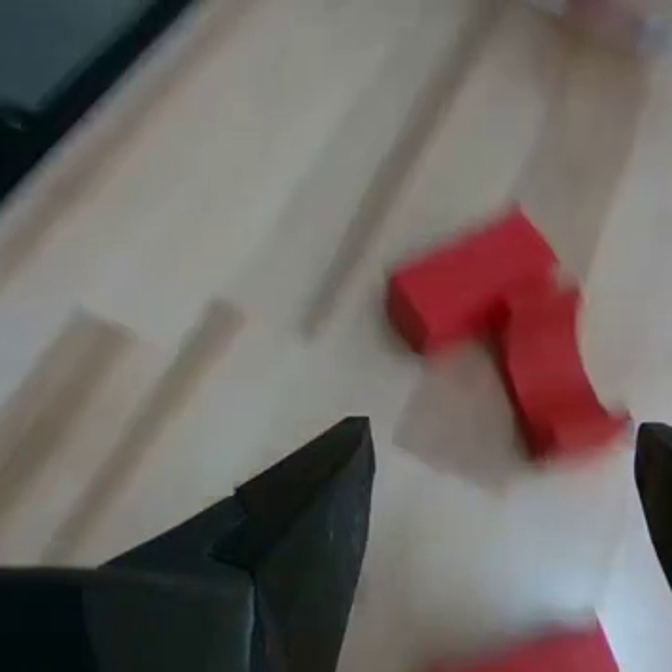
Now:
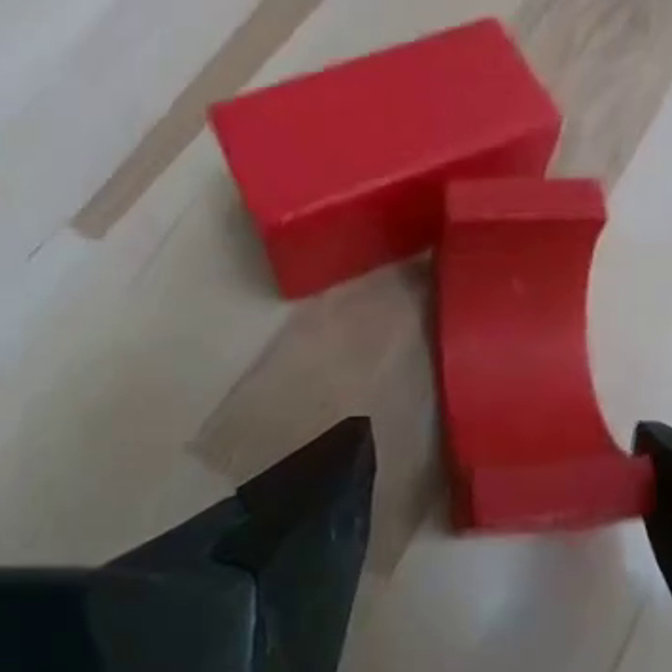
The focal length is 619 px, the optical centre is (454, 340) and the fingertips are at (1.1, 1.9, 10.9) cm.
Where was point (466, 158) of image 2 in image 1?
[512, 280]
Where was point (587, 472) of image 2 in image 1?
[602, 423]
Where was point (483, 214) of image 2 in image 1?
[522, 305]
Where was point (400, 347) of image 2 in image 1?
[487, 381]
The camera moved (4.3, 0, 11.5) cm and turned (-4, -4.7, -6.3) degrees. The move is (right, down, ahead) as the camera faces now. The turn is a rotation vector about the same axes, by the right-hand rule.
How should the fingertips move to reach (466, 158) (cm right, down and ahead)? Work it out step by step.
Match in image 1: (512, 280)
Lens distortion: small
Corrected for the turn = (512, 280) rotated by (4, 4.7, 6.3) degrees = (573, 245)
Parallax in x = 573 - 466 = 107 px
Pixels from centre = 573 - 454 = 119 px
Depth = (focal length * move right - pixels from centre * move ahead) / parallax = (619 * 4.3 - 119 * 11.5) / 107 = (2661.7 - 1368.5) / 107 = 1293.2 / 107 = 12.1 cm
Right of the camera = (x - centre x) * depth / focal length = (466 - 454) * 12.1 / 619 = 0.2 cm
Down from the camera = (y - centre y) * depth / focal length = (158 - 340) * 12.1 / 619 = -3.6 cm
From the fingertips = (right, down, depth) - fingertips = (0.2, -3.6, 12.1) - (1.1, 1.9, 10.9) = (-0.9, -5.5, 1.2) cm
Would closing now pinch that exact spot? no
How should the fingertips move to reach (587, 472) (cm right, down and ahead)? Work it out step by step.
Match in image 1: (602, 423)
Lens distortion: small
Corrected for the turn = (602, 423) rotated by (4, 4.7, 6.3) degrees = (648, 400)
Parallax in y = 400 - 472 = -72 px
Pixels from centre = 400 - 340 = 60 px
Depth = (focal length * move down - pixels from centre * move ahead) / parallax = (619 * 0 - 60 * 11.5) / (-72) = (0 - 690) / (-72) = -690 / (-72) = 9.6 cm
Right of the camera = (x - centre x) * depth / focal length = (587 - 454) * 9.6 / 619 = 2.1 cm
Down from the camera = (y - centre y) * depth / focal length = (472 - 340) * 9.6 / 619 = 2.0 cm
From the fingertips = (right, down, depth) - fingertips = (2.1, 2.0, 9.6) - (1.1, 1.9, 10.9) = (1.0, 0.1, -1.3) cm
Would closing now pinch that exact spot? yes
